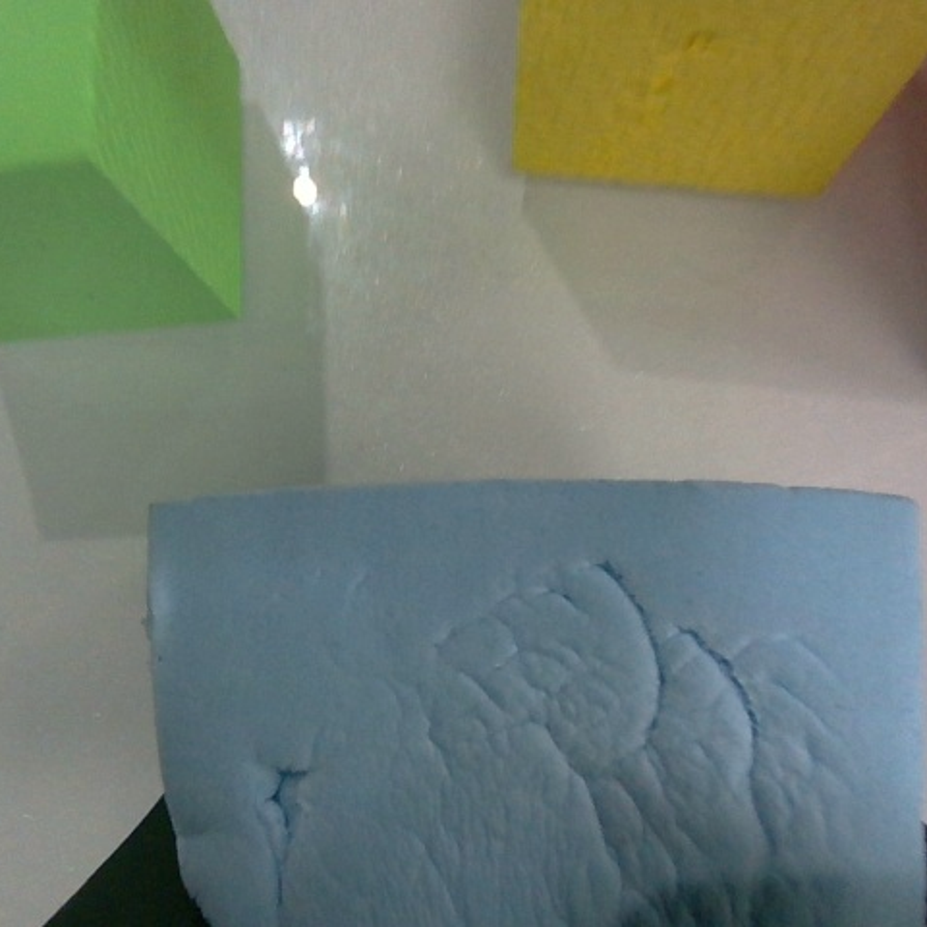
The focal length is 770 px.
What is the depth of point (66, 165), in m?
0.102
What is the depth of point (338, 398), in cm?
16.2
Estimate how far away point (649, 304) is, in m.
0.157
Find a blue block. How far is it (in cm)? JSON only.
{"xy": [533, 696], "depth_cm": 5.8}
